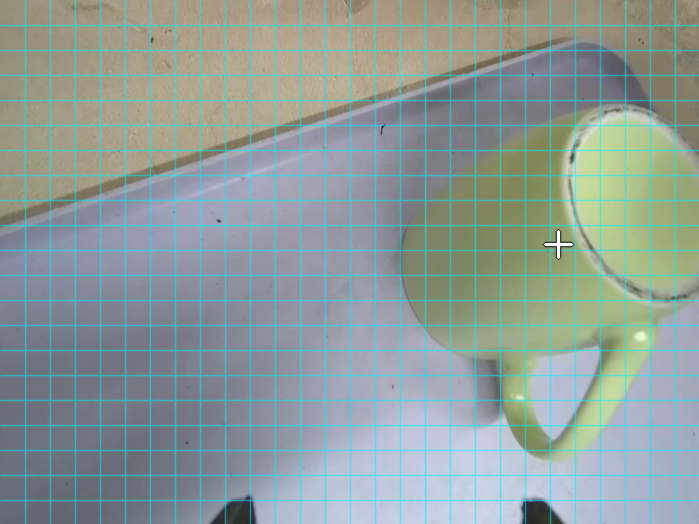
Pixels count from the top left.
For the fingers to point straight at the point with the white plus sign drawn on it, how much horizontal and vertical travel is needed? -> The move is 4.9 cm to the right and 2.5 cm up.
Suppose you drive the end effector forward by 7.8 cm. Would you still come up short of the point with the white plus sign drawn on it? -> no
